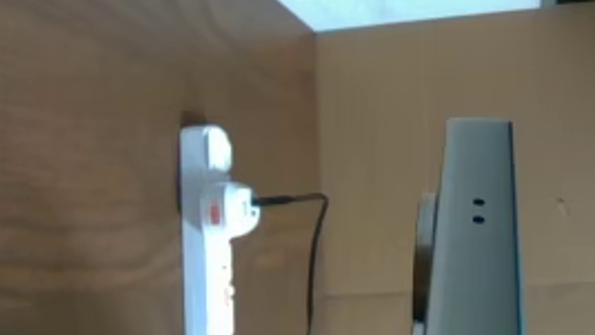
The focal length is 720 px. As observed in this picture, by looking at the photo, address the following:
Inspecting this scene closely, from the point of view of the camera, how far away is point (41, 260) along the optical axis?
1.759 feet

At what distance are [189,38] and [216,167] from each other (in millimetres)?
140

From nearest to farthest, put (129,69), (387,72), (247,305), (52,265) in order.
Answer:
(52,265), (129,69), (247,305), (387,72)

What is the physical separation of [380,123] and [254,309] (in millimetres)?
380

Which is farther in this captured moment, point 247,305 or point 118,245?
point 247,305

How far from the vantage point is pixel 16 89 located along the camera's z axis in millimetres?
527

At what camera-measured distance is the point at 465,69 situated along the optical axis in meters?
1.061

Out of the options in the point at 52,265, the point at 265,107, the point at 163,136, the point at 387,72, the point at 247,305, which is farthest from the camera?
the point at 387,72

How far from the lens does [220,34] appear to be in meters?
0.836

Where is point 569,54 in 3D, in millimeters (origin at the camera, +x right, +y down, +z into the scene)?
(394, -165, 994)

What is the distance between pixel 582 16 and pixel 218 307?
65.7 centimetres

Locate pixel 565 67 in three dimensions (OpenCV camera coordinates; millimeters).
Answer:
(388, -146, 996)

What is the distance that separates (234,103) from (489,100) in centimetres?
39.8

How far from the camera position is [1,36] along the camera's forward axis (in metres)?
0.515

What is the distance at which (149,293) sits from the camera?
661 mm

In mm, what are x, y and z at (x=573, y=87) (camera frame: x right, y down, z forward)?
(398, -116, 988)

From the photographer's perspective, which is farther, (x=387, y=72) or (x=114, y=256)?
(x=387, y=72)

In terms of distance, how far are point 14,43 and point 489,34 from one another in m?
0.711

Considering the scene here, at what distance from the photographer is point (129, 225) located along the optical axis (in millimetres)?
639

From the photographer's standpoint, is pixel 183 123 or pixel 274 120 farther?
pixel 274 120

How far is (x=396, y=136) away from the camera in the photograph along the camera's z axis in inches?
43.32

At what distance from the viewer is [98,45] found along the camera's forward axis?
617 millimetres

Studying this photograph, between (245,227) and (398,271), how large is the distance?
0.418 m
